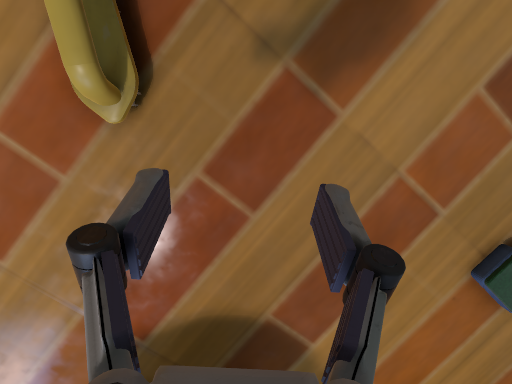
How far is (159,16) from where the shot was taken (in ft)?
1.001

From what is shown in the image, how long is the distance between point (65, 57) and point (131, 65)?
2.37 inches

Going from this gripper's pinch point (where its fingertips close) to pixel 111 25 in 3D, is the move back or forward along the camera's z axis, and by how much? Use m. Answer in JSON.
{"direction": "forward", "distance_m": 0.136}

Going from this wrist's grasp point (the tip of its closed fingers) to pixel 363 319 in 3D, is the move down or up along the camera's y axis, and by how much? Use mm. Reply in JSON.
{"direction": "down", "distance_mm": 27}

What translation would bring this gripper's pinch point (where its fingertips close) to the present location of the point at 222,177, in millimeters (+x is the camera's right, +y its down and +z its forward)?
(-34, -25, 220)

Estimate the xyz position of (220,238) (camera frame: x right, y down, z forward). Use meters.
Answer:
(-0.045, 0.059, 0.376)

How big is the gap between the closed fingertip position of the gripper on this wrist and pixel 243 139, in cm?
22.2

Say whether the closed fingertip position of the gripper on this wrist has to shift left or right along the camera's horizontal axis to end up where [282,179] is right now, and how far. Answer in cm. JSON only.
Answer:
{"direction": "right", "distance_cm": 3.9}

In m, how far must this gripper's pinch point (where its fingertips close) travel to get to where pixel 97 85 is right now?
0.197

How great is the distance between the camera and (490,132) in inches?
14.88

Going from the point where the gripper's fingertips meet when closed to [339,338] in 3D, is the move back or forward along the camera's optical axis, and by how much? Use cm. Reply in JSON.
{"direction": "back", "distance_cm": 5.7}

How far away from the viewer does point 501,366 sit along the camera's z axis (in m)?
0.487

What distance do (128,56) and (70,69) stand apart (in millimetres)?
60

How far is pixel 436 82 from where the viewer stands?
35.4cm

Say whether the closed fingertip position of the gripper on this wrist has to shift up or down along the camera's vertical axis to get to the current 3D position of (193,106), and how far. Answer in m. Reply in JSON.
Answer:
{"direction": "up", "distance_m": 0.104}

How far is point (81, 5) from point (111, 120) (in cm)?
9.8

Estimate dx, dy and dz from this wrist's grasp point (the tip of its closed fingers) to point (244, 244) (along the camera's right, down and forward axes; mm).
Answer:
(-9, 60, 245)

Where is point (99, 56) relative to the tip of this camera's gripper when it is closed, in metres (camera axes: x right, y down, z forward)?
(-0.141, -0.135, 0.141)

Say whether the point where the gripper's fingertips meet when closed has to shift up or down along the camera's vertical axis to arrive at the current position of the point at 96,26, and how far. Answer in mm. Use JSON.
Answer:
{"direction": "up", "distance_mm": 160}

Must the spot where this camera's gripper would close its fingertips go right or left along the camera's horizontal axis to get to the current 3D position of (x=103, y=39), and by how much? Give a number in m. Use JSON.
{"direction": "left", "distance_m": 0.136}
